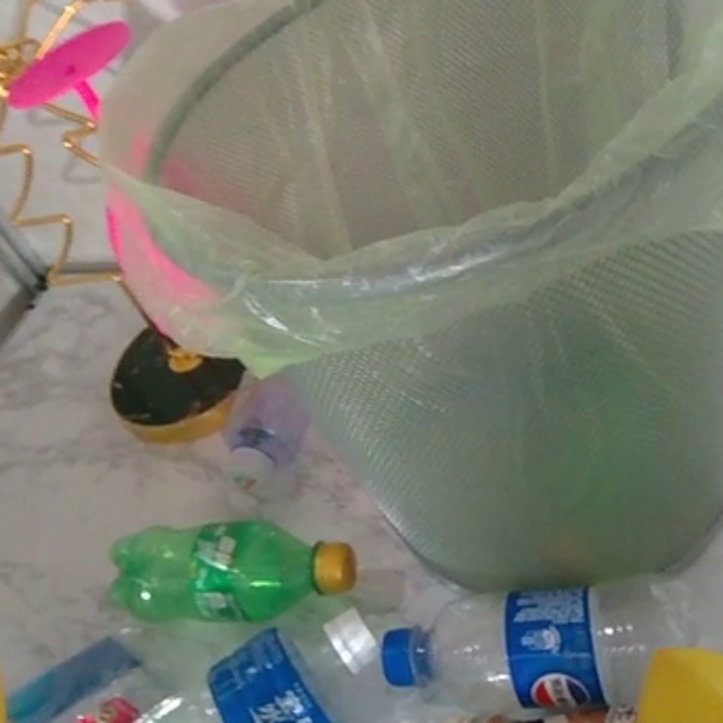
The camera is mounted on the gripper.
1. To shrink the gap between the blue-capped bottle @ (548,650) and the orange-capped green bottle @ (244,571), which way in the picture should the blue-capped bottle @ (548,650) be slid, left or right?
left
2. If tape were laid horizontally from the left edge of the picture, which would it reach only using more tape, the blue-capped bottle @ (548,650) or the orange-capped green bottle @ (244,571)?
the blue-capped bottle
